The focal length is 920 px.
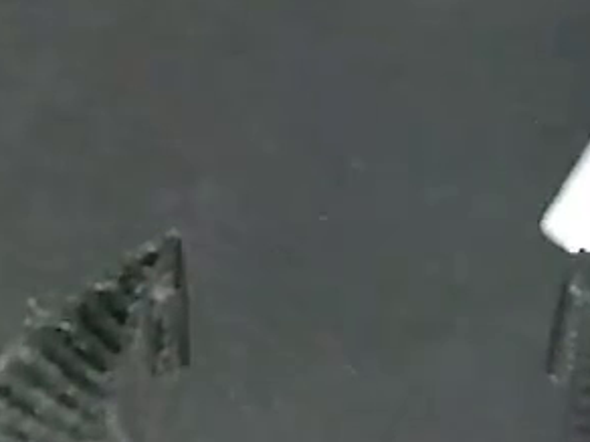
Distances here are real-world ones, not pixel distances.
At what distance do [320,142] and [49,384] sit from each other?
0.165 m

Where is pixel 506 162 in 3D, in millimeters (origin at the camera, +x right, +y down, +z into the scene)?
(60, -17, 261)

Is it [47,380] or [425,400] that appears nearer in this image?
[47,380]

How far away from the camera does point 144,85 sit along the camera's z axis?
0.809 ft

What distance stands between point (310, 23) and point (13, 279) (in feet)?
0.359

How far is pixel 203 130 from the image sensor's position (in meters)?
0.251

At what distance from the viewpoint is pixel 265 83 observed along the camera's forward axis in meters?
0.249

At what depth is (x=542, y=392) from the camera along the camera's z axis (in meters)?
0.279

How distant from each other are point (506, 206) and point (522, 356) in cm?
4.5

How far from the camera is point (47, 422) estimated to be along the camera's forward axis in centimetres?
9.4

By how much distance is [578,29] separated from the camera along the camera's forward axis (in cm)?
25.3

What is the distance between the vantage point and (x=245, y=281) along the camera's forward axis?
0.263 metres

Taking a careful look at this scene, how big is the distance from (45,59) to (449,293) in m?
0.132

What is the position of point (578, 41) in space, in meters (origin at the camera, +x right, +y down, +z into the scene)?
(0.079, -0.050, 0.254)

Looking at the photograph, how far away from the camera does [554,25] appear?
25.2 cm

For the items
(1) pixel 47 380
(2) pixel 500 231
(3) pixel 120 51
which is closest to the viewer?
(1) pixel 47 380

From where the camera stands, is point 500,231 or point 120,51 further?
point 500,231

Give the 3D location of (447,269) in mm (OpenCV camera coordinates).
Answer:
(44, 14, 267)

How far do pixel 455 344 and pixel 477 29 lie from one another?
91 millimetres

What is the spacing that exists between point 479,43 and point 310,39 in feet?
0.154

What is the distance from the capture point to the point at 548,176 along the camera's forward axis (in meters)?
0.263

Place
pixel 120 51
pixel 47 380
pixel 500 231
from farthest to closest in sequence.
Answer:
pixel 500 231, pixel 120 51, pixel 47 380
